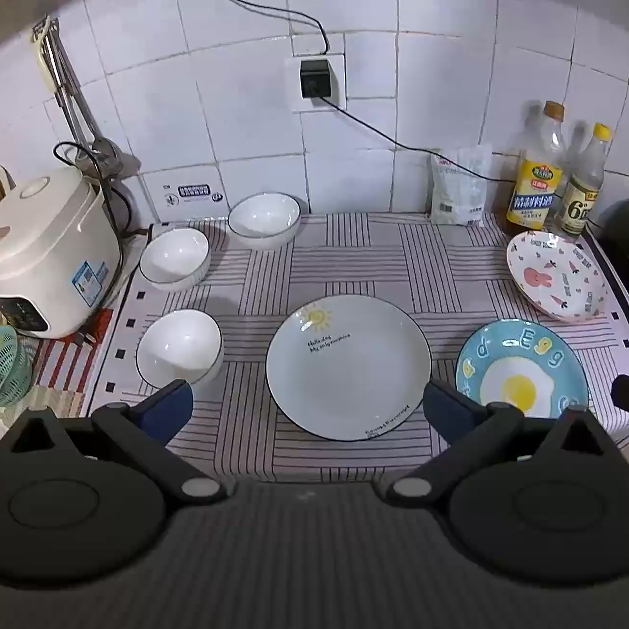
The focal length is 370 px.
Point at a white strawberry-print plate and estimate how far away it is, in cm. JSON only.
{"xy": [551, 269], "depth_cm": 51.0}
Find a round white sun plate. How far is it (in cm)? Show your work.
Location: (349, 361)
Edges: (266, 367), (430, 367)
Size in the image = 430 - 266 = 164 px
True size ≈ 20.0 cm
Depth = focal length · true size / size in the image = 370 · 20.0 / 164 = 45.1 cm
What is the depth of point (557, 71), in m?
0.37
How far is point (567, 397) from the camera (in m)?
0.37
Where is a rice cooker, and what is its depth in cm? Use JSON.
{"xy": [46, 252], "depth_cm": 40.9}
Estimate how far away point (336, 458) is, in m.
0.38
